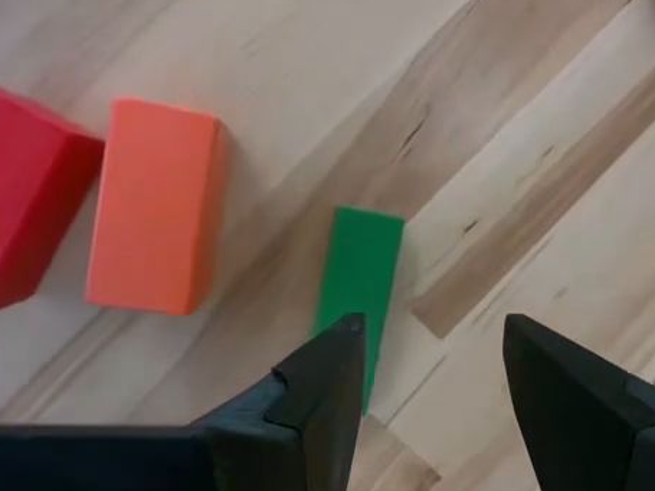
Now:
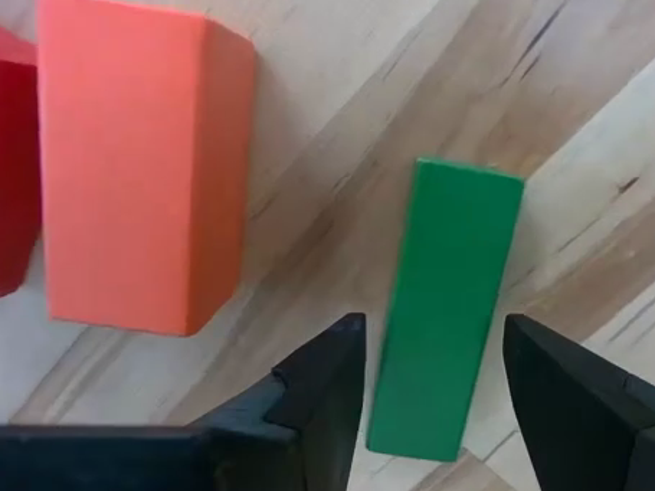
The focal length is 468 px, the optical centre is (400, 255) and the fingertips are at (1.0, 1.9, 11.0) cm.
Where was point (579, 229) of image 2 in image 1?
[441, 255]
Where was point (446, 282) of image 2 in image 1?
[357, 287]
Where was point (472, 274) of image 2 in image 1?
[374, 281]
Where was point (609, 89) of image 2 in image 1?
[454, 169]
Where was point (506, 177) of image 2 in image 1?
[395, 219]
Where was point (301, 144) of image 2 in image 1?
[259, 196]
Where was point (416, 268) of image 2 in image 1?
[337, 277]
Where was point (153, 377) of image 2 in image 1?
[138, 362]
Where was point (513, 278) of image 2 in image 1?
[400, 288]
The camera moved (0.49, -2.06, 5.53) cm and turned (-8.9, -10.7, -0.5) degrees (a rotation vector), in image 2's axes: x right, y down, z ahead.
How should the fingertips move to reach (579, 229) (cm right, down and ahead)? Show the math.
Same point in image 1: (441, 255)
Lens distortion: small
With the camera's turn undone = (441, 255) rotated by (8.9, 10.7, 0.5) degrees = (533, 181)
Parallax in y = 181 - 229 = -48 px
Pixels from centre = 181 - 255 = -74 px
Depth = (focal length * move down - pixels from centre * move ahead) / parallax = (468 * (-2.06) - (-74) * 5.53) / (-48) = (-964.08 - (-409.22)) / (-48) = -554.86 / (-48) = 11.6 cm
Right of the camera = (x - centre x) * depth / focal length = (579 - 400) * 11.6 / 468 = 4.4 cm
Down from the camera = (y - centre y) * depth / focal length = (229 - 255) * 11.6 / 468 = -0.6 cm
From the fingertips = (right, down, depth) - fingertips = (4.4, -0.6, 11.6) - (1.0, 1.9, 11.0) = (3.4, -2.5, 0.6) cm
Would the fingertips close on that exact spot? no
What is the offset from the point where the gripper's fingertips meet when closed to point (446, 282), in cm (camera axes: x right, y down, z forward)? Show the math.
Same point in image 1: (357, 287)
Lens distortion: small
With the camera's turn undone = (357, 287) rotated by (8.9, 10.7, 0.5) degrees = (445, 214)
Parallax in y = 214 - 282 = -68 px
Pixels from centre = 214 - 255 = -41 px
Depth = (focal length * move down - pixels from centre * move ahead) / parallax = (468 * (-2.06) - (-41) * 5.53) / (-68) = (-964.08 - (-226.73)) / (-68) = -737.35 / (-68) = 10.8 cm
Right of the camera = (x - centre x) * depth / focal length = (446 - 400) * 10.8 / 468 = 1.1 cm
Down from the camera = (y - centre y) * depth / focal length = (282 - 255) * 10.8 / 468 = 0.6 cm
From the fingertips = (right, down, depth) - fingertips = (1.1, 0.6, 10.8) - (1.0, 1.9, 11.0) = (0.1, -1.3, -0.2) cm
Would the fingertips close on that exact spot? maybe
